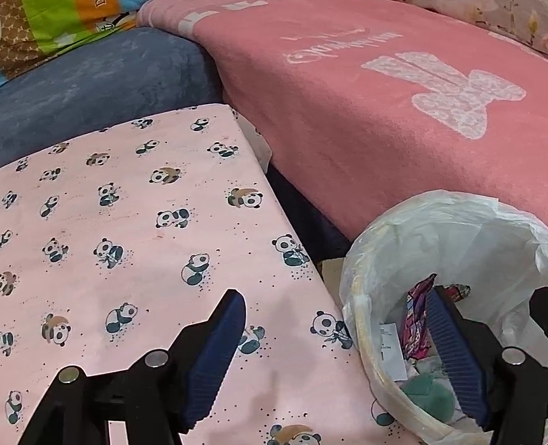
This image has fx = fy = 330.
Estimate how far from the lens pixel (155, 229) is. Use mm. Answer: 308 mm
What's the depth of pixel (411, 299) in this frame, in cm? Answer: 40.2 cm
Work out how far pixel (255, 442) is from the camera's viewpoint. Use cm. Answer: 18.5 cm
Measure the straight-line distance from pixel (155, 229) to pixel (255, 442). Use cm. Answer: 20.9 cm
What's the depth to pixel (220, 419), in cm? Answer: 19.6 cm
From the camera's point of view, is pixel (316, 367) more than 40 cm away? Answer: no
